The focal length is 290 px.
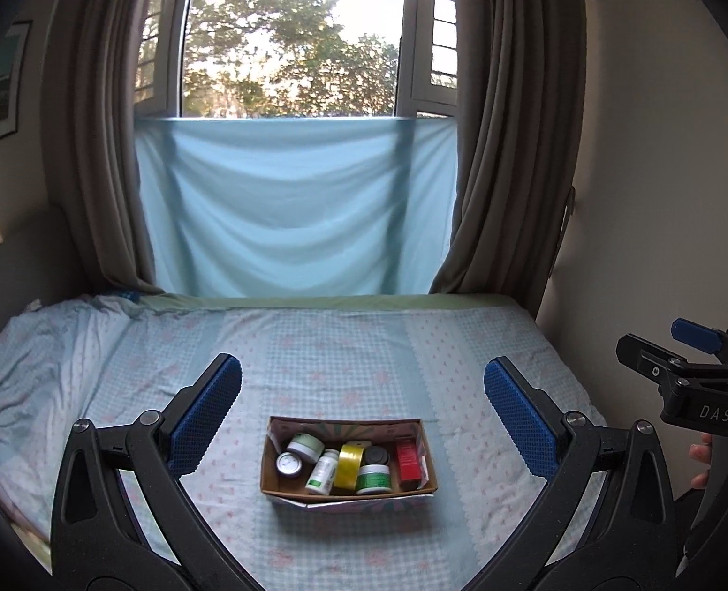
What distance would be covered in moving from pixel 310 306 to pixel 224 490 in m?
0.650

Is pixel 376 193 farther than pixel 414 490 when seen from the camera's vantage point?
Yes

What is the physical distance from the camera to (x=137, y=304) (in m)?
0.861

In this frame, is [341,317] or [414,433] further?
[341,317]

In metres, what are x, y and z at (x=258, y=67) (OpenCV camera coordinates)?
(-0.390, -0.822, 0.751)

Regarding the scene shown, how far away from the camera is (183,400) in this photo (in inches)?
3.20

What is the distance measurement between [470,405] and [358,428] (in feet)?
1.047

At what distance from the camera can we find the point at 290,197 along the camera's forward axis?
3.341 feet

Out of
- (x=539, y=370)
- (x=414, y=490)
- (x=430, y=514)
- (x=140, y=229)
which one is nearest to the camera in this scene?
(x=430, y=514)

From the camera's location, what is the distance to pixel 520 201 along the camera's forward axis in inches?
34.90

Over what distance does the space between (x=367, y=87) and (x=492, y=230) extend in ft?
2.260

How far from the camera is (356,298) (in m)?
1.029

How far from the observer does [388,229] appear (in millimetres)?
1137

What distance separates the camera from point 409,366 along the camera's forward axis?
78.9 cm

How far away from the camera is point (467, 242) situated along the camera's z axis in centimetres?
96.8

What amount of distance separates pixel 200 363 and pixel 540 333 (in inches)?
44.79

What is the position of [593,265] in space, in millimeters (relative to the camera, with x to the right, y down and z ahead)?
(828, -93, 794)

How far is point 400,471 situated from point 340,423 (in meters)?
0.161

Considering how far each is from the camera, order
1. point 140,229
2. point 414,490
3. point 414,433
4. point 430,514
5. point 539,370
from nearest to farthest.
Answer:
1. point 430,514
2. point 414,490
3. point 414,433
4. point 539,370
5. point 140,229

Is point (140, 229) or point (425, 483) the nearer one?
point (425, 483)

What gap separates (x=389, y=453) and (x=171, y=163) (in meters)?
1.217

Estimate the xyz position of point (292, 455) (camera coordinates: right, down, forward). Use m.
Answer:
(-0.146, 0.333, 0.519)

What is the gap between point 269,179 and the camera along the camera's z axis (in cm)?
96.6
